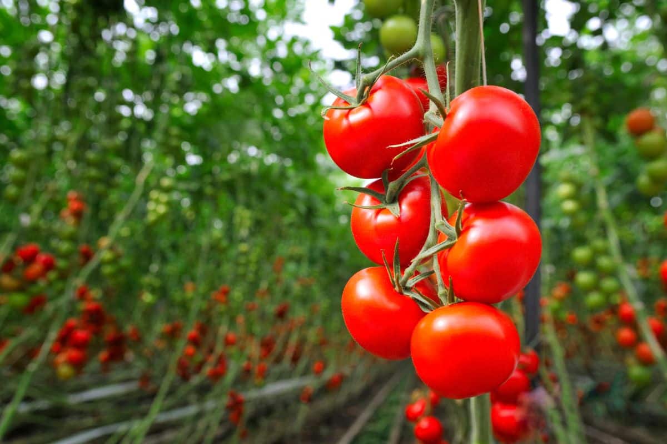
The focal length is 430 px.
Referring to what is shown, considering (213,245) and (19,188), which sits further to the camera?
(213,245)

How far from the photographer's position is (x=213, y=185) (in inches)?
80.9

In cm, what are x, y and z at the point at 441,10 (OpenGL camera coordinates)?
(11, 22, -44)

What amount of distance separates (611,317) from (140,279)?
243 centimetres

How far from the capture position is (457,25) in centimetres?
34

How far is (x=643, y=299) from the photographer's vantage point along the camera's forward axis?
2.51m

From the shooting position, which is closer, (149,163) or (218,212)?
(149,163)

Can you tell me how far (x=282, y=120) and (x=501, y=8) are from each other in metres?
1.46

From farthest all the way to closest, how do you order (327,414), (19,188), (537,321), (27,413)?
(327,414)
(27,413)
(19,188)
(537,321)

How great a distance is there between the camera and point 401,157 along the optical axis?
14.7 inches

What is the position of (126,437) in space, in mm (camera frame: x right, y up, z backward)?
(-766, -799, -1589)

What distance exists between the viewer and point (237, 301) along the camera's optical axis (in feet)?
8.91

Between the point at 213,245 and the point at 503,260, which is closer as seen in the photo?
the point at 503,260

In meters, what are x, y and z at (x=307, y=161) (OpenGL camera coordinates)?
(-0.15, 0.36, -2.56)

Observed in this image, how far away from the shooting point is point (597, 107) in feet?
4.73

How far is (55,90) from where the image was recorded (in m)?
1.66

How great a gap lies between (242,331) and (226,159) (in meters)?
1.17

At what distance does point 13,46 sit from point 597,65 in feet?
8.29

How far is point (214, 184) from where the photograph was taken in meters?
2.05

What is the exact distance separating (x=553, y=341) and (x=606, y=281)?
0.47 m

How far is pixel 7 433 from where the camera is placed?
7.68 ft

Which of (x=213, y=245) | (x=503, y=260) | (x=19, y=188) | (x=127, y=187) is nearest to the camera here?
(x=503, y=260)

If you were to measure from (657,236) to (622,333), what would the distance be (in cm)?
104
